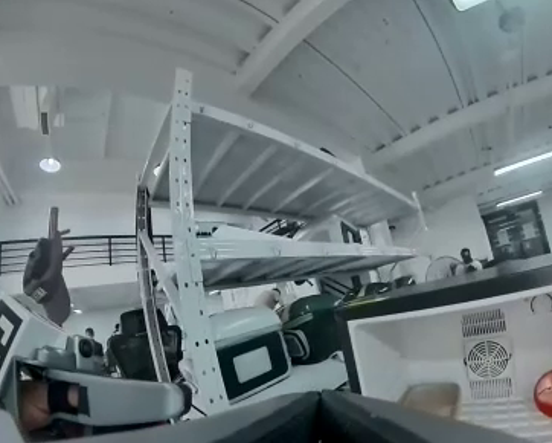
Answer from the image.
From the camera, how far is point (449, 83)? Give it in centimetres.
The distance between the lens and point (449, 83) is 170.8 cm.
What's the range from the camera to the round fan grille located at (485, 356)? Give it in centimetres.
The round fan grille located at (485, 356) is at a depth of 27.0 cm.
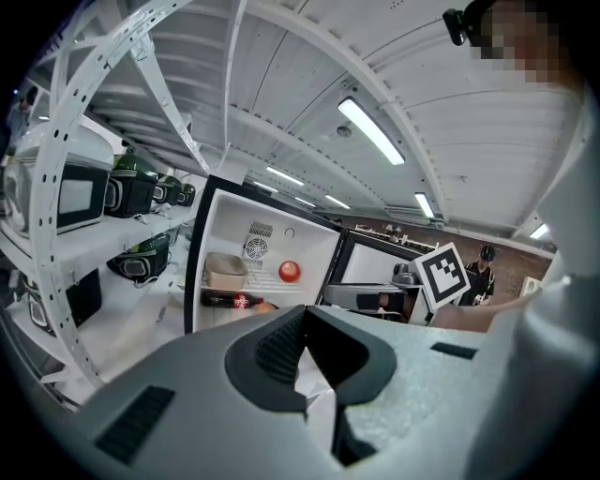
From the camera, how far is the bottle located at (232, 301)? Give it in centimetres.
The distance between the lens and the bottle located at (232, 301) is 46.6 cm.
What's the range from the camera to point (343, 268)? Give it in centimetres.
Point (343, 268) is at a depth of 41.8 cm.
